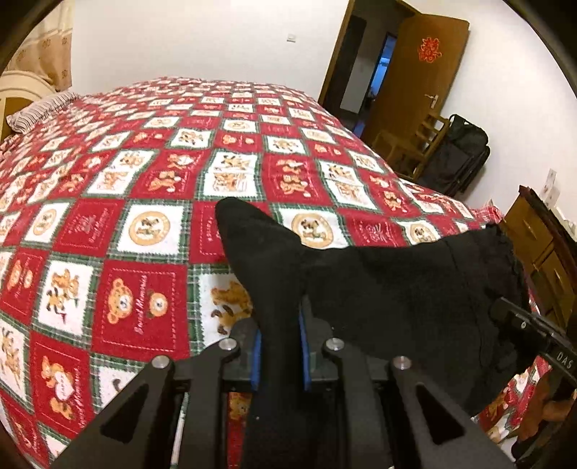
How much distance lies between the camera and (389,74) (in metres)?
1.809

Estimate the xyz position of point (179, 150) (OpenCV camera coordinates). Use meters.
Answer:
(-0.186, -0.174, 0.344)

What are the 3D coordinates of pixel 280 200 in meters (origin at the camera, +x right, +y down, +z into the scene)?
(-0.001, -0.062, 0.295)

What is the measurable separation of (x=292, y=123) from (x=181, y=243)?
19.09 inches

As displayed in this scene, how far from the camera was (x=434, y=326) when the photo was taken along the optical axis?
141mm

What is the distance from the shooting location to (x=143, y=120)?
415 mm

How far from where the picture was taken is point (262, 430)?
0.083 m

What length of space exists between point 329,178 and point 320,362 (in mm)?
335

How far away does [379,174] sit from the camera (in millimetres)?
441

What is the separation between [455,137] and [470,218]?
1.496m

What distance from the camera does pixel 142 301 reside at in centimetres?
16.6

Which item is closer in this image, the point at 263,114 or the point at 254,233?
the point at 254,233

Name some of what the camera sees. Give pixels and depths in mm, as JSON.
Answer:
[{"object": "bed", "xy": [144, 223], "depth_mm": 222}]

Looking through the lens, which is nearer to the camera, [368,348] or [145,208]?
[368,348]

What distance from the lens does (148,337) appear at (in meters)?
0.148

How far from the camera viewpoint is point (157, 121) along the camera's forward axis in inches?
16.13

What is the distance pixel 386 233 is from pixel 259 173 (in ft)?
0.700

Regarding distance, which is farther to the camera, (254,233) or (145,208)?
(145,208)
